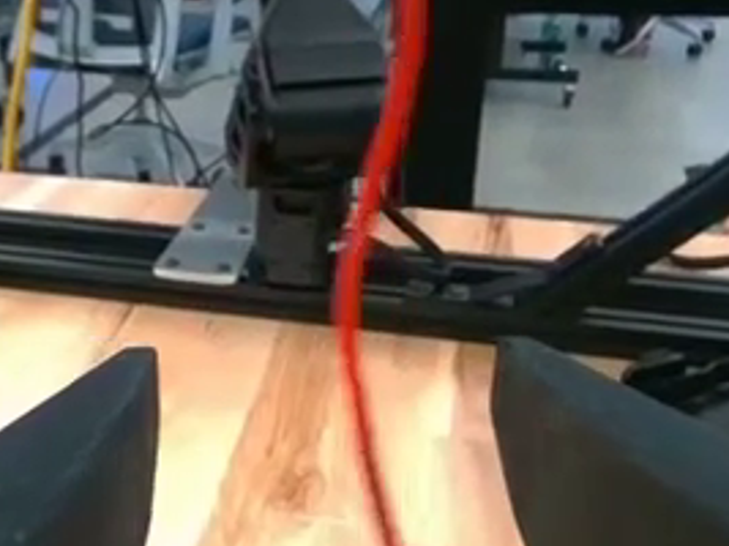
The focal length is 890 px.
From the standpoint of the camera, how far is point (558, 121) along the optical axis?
3293 millimetres

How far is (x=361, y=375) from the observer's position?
47.4 cm

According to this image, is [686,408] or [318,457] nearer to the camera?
[318,457]

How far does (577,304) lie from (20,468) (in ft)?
1.494

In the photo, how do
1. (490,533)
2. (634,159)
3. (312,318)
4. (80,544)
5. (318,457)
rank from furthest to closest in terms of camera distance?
1. (634,159)
2. (312,318)
3. (318,457)
4. (490,533)
5. (80,544)

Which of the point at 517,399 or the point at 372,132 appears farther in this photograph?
the point at 372,132

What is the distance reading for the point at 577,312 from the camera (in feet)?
1.661

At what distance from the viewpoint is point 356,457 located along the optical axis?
41.5 centimetres

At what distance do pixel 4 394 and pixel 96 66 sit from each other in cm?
188.5

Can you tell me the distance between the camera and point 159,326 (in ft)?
1.648

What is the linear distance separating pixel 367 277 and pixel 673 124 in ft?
9.887

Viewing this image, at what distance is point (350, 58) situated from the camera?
460mm

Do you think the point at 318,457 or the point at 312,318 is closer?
the point at 318,457

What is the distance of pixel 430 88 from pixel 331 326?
0.451m

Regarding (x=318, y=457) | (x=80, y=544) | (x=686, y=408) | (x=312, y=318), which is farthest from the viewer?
(x=312, y=318)

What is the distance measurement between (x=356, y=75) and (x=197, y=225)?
0.561 feet

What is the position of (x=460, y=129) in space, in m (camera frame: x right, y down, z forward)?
(0.095, -0.147, 0.918)

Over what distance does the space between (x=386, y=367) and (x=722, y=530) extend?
1.361 ft

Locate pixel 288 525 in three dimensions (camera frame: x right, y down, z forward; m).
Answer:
(-0.033, 0.105, 0.372)

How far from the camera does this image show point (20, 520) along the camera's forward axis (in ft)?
0.199

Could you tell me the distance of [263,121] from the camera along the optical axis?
46.3 centimetres

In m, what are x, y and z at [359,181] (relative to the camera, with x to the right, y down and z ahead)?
(-0.004, -0.053, 0.509)

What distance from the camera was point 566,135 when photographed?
3.135m
